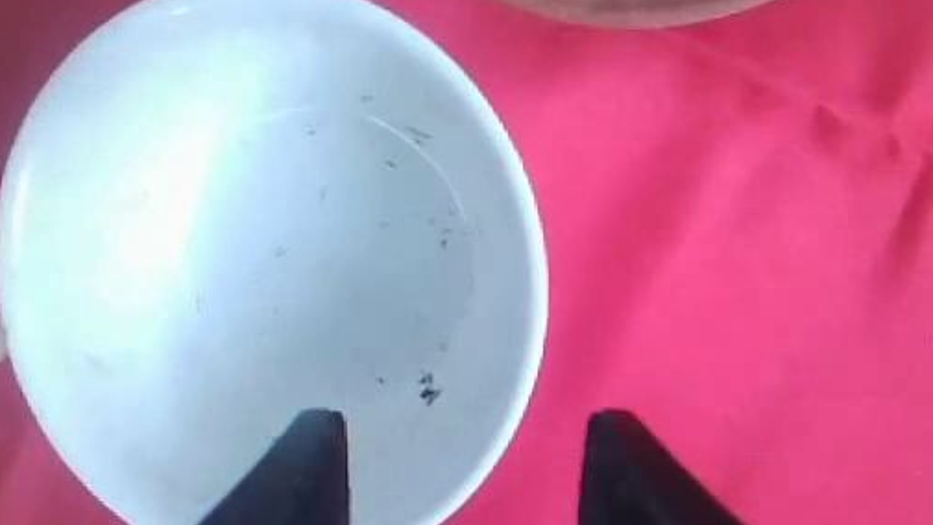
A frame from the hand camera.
How far laterally do the gripper fingers have to travel to be aligned with the red cloth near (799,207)?
A: 8 centimetres right
B: 8 centimetres left
-> A
How far ahead of your fingertips is the red cloth, counting only the way the gripper faces?
A: 14 centimetres
B: 10 centimetres
-> B
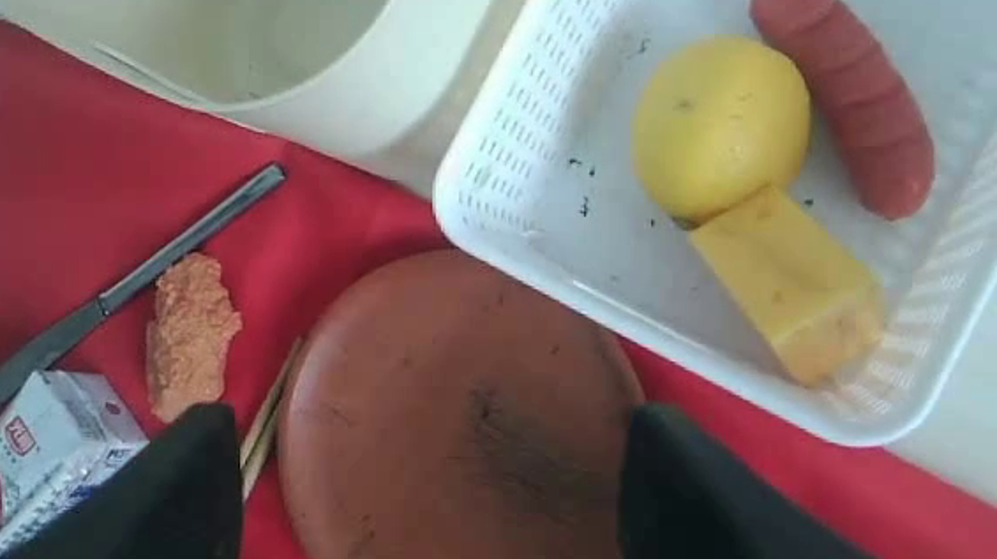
How far laterally do the gripper fingers have to travel to be aligned with the lemon?
A: 9 centimetres left
B: 9 centimetres right
-> B
How far ahead of your fingertips is the red cloth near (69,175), counting only the way the gripper faces?
A: 56 centimetres
B: 31 centimetres
C: 100 centimetres
-> B
